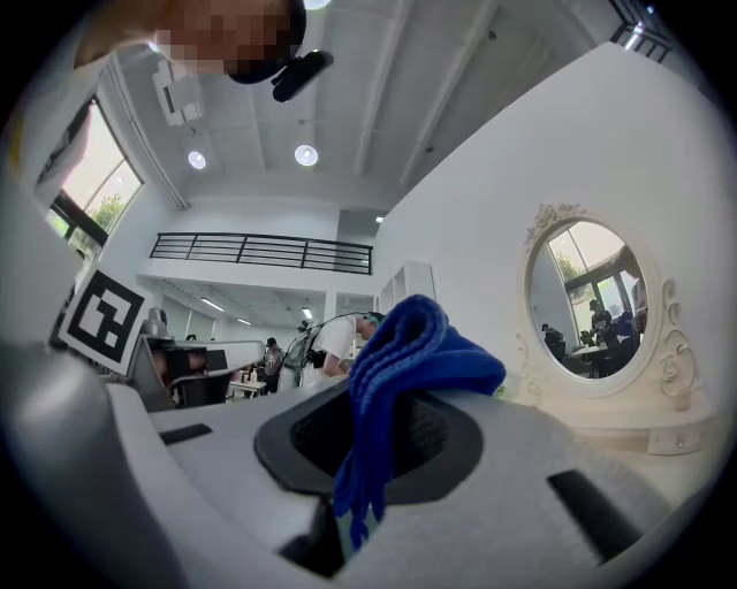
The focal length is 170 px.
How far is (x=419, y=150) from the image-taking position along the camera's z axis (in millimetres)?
3768

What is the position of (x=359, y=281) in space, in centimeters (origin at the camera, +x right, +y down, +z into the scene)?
(-24.9, -16.9, 381.4)

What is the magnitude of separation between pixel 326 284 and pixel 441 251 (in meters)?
2.735

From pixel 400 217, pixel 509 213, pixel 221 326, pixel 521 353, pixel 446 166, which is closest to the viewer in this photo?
pixel 521 353

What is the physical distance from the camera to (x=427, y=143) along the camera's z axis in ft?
11.728

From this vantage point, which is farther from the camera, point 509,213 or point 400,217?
point 400,217

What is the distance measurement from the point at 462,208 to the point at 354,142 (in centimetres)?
428.1

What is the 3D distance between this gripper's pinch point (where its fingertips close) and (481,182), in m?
1.255

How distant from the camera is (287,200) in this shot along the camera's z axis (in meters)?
4.221

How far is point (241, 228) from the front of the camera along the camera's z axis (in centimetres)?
371.4

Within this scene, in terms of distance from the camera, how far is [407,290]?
137.6cm

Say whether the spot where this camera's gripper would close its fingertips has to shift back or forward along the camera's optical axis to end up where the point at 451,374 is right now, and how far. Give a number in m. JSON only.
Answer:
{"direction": "back", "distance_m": 0.030}

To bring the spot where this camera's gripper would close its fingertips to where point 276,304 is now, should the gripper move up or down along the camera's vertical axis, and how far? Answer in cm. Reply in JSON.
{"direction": "down", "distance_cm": 39.0}

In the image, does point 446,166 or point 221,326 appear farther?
point 221,326

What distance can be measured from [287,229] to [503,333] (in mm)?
4675

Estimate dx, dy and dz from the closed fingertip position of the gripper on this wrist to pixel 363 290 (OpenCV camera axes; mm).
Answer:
(-162, -20, 3636)

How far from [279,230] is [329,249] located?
4.733 ft

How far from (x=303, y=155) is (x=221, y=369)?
4624 millimetres

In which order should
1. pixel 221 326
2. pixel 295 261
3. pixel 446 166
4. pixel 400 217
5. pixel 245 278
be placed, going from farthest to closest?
1. pixel 221 326
2. pixel 295 261
3. pixel 245 278
4. pixel 400 217
5. pixel 446 166

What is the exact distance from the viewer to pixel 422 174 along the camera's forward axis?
4509 millimetres

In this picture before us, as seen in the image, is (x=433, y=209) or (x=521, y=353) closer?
(x=521, y=353)

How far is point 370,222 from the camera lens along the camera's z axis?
491.5cm

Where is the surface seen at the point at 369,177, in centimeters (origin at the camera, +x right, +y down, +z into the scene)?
(-6.4, -341.7, 480.7)

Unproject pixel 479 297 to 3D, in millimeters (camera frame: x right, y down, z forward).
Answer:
(618, 48, 897)

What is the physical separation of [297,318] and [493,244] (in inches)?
217.09

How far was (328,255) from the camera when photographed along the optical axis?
13.008 feet

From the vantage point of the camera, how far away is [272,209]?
4.141 meters
